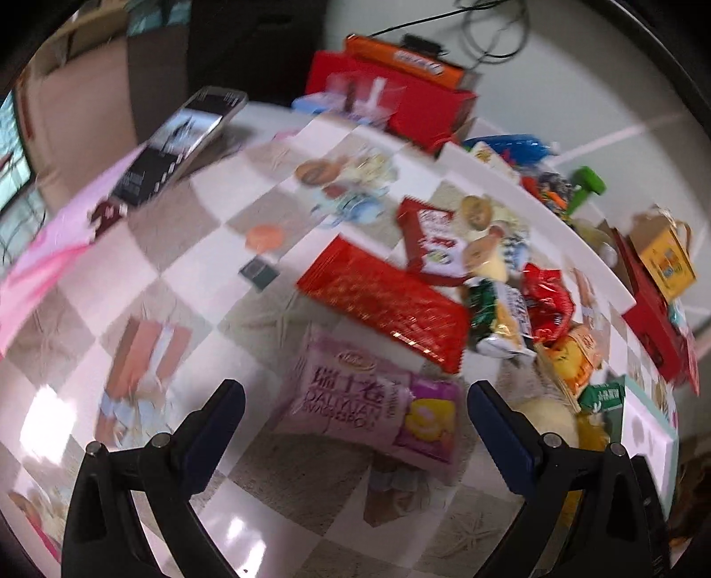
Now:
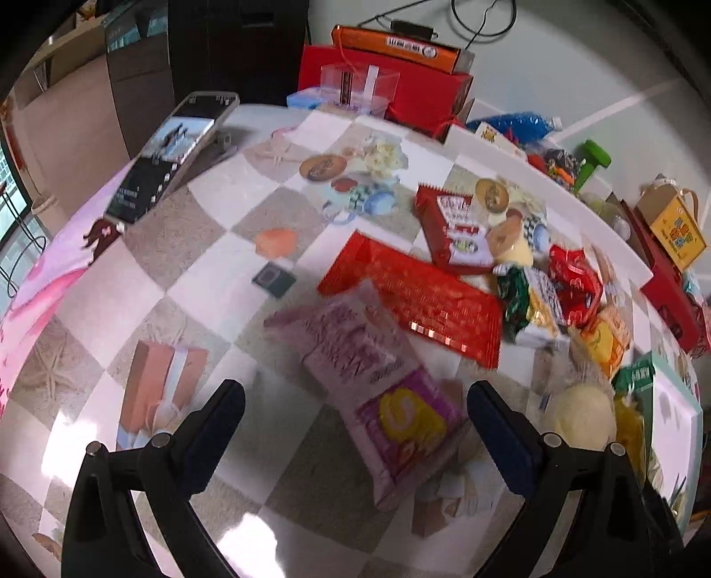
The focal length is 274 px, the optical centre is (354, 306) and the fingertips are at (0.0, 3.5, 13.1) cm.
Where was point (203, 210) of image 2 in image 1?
[202, 202]
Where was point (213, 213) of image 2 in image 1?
[211, 206]
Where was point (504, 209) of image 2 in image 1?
[487, 226]
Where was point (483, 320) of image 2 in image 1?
[449, 327]
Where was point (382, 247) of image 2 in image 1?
[361, 252]
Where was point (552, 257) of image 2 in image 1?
[526, 275]
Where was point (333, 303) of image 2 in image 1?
[309, 300]
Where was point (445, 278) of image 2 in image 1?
[416, 285]
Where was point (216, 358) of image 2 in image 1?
[199, 338]
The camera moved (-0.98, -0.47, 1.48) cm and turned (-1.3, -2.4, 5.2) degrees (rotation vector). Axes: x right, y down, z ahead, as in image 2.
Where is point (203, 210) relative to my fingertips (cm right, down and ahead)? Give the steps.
Same point in image 1: (202, 202)
Lens distortion: too large to triangulate
Depth ≈ 17.6 cm
Right of the camera ≈ -11.4 cm
Down from the camera ≈ -7.3 cm
From the fingertips = (right, down, depth) − fingertips = (-11.4, -7.3, 17.6) − (0.0, 3.5, 13.1) = (-11.4, -10.8, 4.5) cm
Between the fingers? no
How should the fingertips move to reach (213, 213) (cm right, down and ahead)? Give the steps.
Same point in image 1: (211, 206)
Lens distortion: too large to triangulate
Depth ≈ 18.2 cm
Right of the camera ≈ -10.8 cm
Down from the camera ≈ -7.1 cm
From the fingertips = (right, down, depth) − fingertips = (-10.8, -7.1, 18.2) − (0.0, 3.5, 13.1) = (-10.8, -10.6, 5.1) cm
Between the fingers? no
